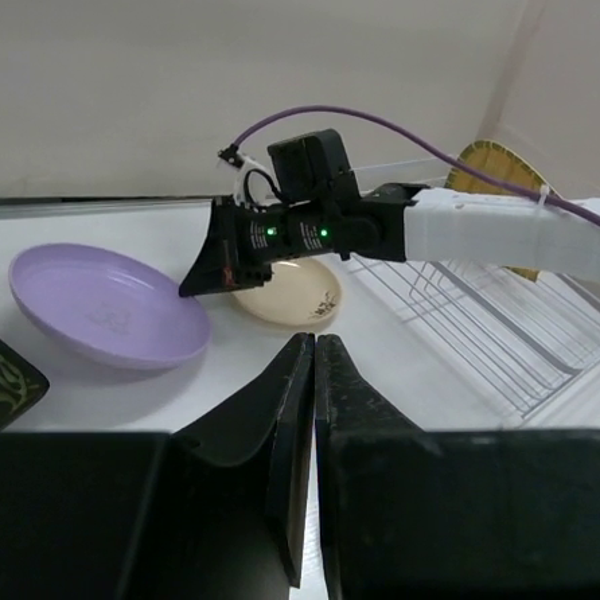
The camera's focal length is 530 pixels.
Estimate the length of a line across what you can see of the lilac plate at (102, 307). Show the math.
Real size ≈ 19.6 cm
Edge pixels: (14, 259), (202, 353)
Size in the image = √((202 - 14)² + (353 - 259)²) = 210 px
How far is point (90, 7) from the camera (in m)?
0.58
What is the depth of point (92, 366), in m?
0.51
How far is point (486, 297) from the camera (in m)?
0.79
